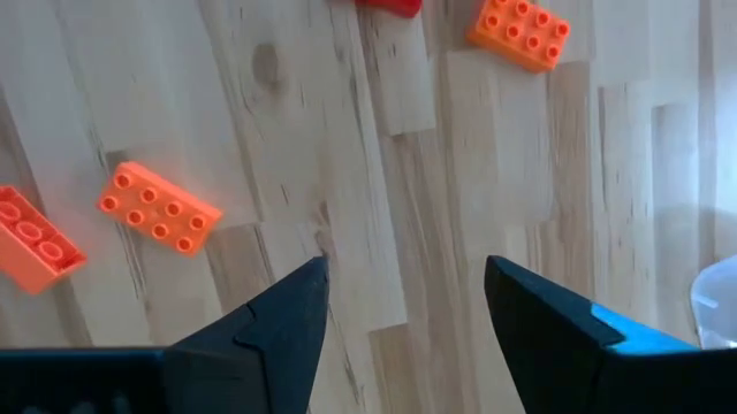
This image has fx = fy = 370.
Someone named the side of the orange block at (518, 29) that the orange-yellow block at (39, 254) is on and got it right. Which side did they name, right or left?
left
If the image were rotated 90 degrees counterclockwise, would the orange-yellow block at (39, 254) be above or below the orange block at (518, 29)?
below
